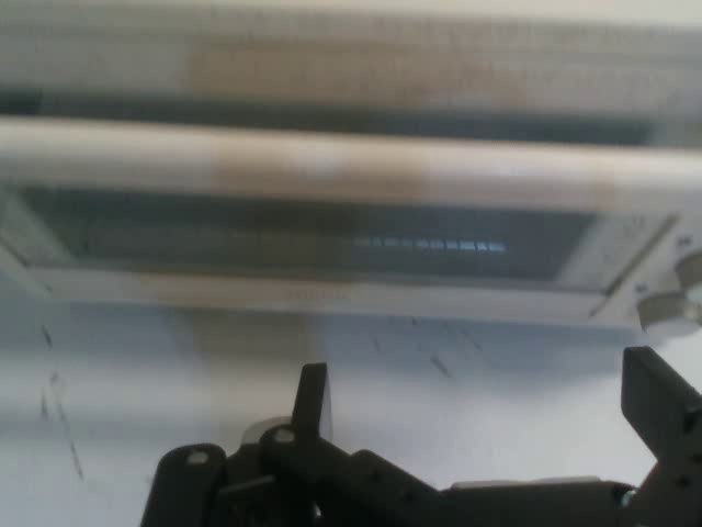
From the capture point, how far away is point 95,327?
1.640 feet

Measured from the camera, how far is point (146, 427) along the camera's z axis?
46.7 cm

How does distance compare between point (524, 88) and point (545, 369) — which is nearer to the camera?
point (524, 88)

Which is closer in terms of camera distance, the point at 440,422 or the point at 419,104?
the point at 419,104

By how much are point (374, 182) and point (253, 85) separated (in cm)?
7.1

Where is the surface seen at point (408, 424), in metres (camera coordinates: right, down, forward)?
(0.040, 0.114, 0.468)

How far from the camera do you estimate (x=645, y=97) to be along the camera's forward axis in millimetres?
261

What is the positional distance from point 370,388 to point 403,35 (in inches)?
11.53

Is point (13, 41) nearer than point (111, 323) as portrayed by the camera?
Yes

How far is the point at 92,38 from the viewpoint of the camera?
9.92 inches

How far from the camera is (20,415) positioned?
0.471 metres

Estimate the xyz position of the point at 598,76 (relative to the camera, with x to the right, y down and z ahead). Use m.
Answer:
(0.094, -0.071, 0.256)

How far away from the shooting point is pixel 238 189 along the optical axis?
24.3 centimetres

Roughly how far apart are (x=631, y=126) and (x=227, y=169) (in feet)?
0.544

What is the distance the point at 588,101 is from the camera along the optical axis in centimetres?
26.5

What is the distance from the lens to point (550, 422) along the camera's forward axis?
47.1cm

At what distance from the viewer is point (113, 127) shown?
0.235 meters

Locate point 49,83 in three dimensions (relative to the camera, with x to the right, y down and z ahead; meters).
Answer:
(-0.122, -0.073, 0.272)

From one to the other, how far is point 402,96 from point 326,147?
5.3cm

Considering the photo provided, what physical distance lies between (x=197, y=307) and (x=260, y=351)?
61mm
